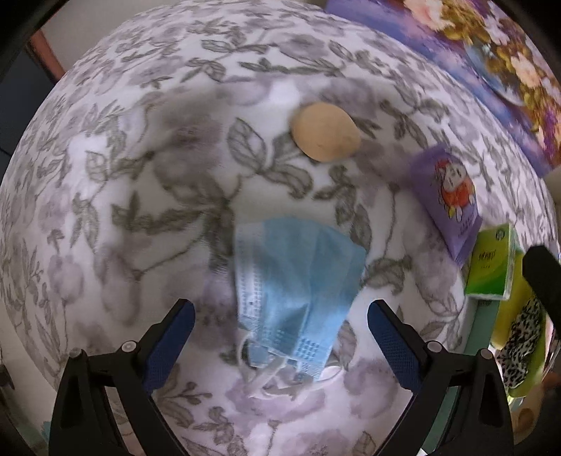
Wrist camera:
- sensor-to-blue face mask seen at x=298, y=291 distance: 10.8cm
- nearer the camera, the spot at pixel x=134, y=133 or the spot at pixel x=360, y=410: the spot at pixel x=360, y=410
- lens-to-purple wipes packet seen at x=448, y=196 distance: 12.3cm
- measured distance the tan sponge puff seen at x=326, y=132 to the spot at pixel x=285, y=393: 18.5cm
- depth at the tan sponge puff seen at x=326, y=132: 13.7cm
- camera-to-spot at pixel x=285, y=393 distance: 12.1cm
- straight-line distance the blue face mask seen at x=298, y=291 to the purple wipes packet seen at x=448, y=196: 13.3cm
